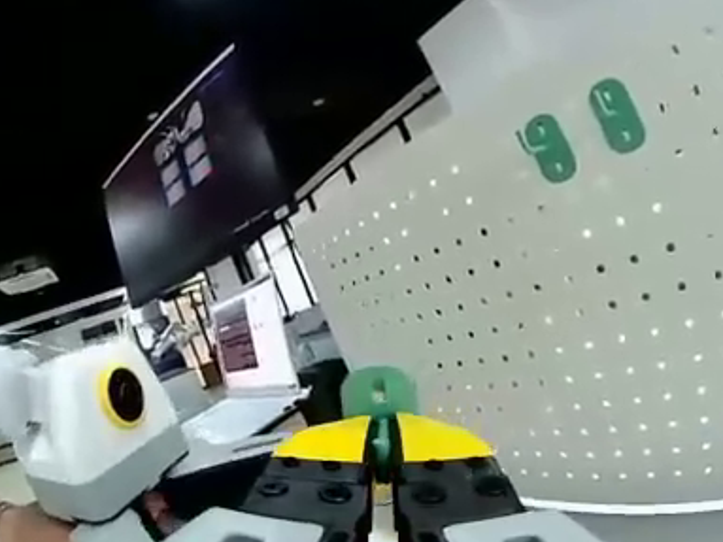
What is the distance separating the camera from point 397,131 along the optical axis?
391.1cm

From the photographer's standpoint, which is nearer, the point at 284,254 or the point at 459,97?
the point at 459,97

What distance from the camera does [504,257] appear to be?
11.05 inches

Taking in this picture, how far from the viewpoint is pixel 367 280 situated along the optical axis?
41.5 cm

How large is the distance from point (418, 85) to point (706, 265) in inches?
146.42

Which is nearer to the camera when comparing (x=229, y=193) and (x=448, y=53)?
(x=229, y=193)

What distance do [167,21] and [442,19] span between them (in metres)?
2.024

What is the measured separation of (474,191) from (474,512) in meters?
0.251

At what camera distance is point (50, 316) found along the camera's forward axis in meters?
4.867

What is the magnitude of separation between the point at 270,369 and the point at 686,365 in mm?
727

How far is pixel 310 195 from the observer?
512.0 centimetres

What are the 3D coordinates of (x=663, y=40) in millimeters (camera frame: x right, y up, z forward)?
(167, 122, 145)

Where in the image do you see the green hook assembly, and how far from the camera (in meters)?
[378,393], 0.129 meters

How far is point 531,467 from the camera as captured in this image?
31.9 cm

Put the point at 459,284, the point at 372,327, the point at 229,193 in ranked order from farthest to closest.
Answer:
the point at 229,193, the point at 372,327, the point at 459,284

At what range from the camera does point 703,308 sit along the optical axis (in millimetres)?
176

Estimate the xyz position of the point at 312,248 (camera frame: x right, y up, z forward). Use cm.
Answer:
(-5.9, 2.7, 47.7)

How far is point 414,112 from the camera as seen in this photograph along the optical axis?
12.082 feet
